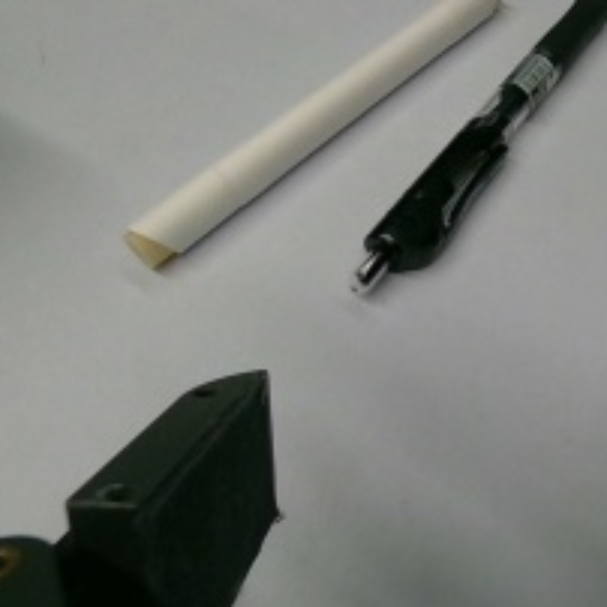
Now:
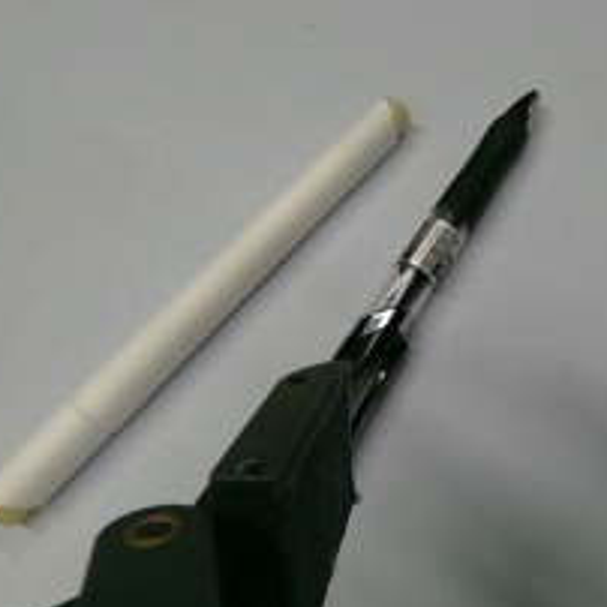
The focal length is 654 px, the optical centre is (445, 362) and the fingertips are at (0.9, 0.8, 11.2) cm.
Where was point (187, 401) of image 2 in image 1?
[307, 190]
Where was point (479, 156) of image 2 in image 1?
[572, 13]
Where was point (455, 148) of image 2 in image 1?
[547, 15]
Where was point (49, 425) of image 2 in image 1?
[194, 182]
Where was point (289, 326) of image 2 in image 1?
[399, 140]
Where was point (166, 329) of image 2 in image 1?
[294, 125]
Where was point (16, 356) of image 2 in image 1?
[152, 152]
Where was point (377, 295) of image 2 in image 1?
[481, 110]
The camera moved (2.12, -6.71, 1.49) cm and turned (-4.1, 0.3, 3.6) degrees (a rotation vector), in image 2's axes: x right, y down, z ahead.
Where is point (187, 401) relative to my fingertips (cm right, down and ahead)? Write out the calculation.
Same point in image 1: (307, 190)
Lens distortion: small
Corrected for the turn = (307, 190) rotated by (4.1, -0.3, -3.6) degrees = (288, 148)
Disparity in y = 148 - 401 = -253 px
Pixels from centre = 148 - 362 = -214 px
Depth = (focal length * move down - pixels from centre * move ahead) / disparity = (654 * (-6.71) - (-214) * 1.49) / (-253) = (-4388.34 - (-318.86)) / (-253) = -4069.48 / (-253) = 16.1 cm
Right of the camera = (x - centre x) * depth / focal length = (187 - 445) * 16.1 / 654 = -6.4 cm
Down from the camera = (y - centre y) * depth / focal length = (401 - 362) * 16.1 / 654 = 1.0 cm
From the fingertips = (right, down, depth) - fingertips = (-6.4, 1.0, 16.1) - (0.9, 0.8, 11.2) = (-7.3, 0.2, 4.9) cm
Would closing now pinch that exact spot? no
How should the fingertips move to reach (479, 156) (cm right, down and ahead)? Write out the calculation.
Same point in image 1: (572, 13)
Lens distortion: small
Corrected for the turn = (572, 13) rotated by (4.1, -0.3, -3.6) degrees = (549, -57)
Disparity in y = -57 - 156 = -213 px
Pixels from centre = -57 - 362 = -419 px
Depth = (focal length * move down - pixels from centre * move ahead) / disparity = (654 * (-6.71) - (-419) * 1.49) / (-213) = (-4388.34 - (-624.31)) / (-213) = -3764.03 / (-213) = 17.7 cm
Right of the camera = (x - centre x) * depth / focal length = (479 - 445) * 17.7 / 654 = 0.9 cm
Down from the camera = (y - centre y) * depth / focal length = (156 - 362) * 17.7 / 654 = -5.6 cm
From the fingertips = (right, down, depth) - fingertips = (0.9, -5.6, 17.7) - (0.9, 0.8, 11.2) = (0.0, -6.4, 6.5) cm
Would closing now pinch that exact spot? no
